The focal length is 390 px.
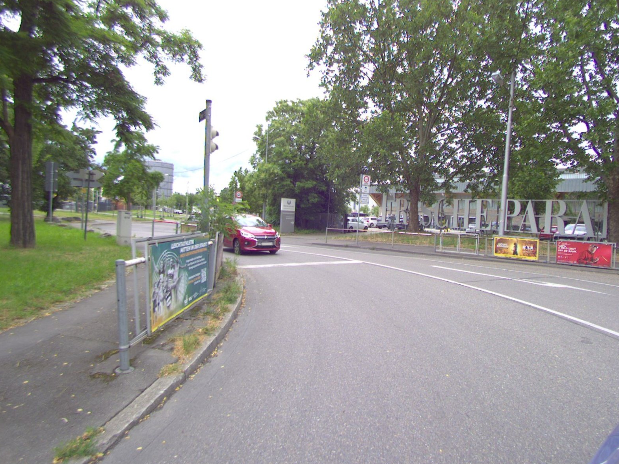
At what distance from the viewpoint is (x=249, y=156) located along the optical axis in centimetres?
4055

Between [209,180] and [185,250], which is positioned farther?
[209,180]

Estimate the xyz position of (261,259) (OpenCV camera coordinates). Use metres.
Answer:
(-1.52, 0.85, 12.51)

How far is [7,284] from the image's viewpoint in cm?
561

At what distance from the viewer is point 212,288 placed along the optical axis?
23.0ft

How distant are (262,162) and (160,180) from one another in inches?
1121

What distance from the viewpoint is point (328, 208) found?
39.4 m

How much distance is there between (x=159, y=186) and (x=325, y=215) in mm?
31977

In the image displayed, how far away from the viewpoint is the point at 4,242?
10.6 m

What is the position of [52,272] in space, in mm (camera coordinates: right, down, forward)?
(-4299, 658, 6694)

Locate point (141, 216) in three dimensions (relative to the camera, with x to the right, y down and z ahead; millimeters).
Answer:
(-29728, -2770, 70040)

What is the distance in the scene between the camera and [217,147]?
8.21 m

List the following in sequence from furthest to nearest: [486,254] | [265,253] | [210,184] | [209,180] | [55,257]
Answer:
[486,254] → [265,253] → [55,257] → [209,180] → [210,184]

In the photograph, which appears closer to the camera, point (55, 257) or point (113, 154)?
point (55, 257)

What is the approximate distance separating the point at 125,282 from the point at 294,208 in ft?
136

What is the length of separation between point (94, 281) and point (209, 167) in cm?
290

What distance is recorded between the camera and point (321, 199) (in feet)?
128

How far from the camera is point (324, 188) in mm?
36709

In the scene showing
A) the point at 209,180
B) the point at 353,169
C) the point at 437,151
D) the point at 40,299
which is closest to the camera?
the point at 40,299

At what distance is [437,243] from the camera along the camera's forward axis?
22.7 meters

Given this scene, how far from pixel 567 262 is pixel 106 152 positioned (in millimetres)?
59312

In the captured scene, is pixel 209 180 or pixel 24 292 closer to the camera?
pixel 24 292

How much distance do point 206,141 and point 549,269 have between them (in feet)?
38.0
